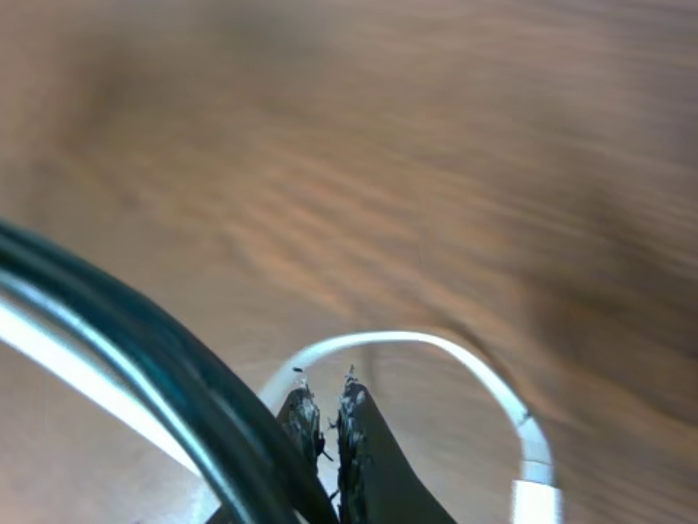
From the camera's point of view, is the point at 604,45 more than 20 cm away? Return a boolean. True
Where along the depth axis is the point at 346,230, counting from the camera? Approx. 25.1 cm
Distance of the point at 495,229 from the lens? Approx. 23.3 cm
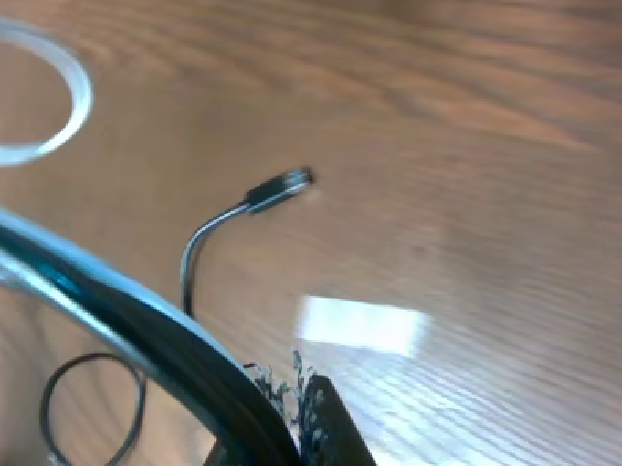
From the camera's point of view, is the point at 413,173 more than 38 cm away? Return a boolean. False
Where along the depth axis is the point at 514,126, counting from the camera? Approx. 24.2 cm
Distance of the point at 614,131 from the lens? Approx. 22.1 cm
